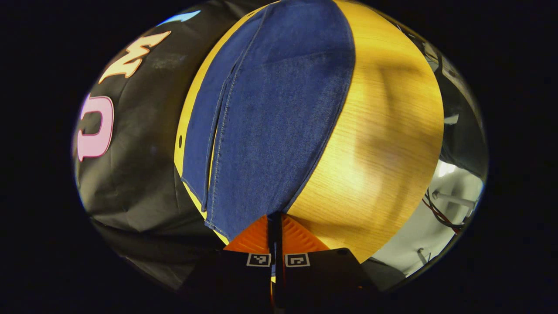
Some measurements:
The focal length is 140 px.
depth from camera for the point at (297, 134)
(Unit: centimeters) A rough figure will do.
12 cm from the camera.
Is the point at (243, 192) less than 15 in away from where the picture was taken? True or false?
True
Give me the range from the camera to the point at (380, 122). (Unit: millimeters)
Around 78 mm.
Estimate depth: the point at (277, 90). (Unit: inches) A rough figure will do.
Looks like 5 in.
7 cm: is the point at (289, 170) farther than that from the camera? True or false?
True
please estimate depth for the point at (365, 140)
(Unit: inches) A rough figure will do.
The depth is 3 in.
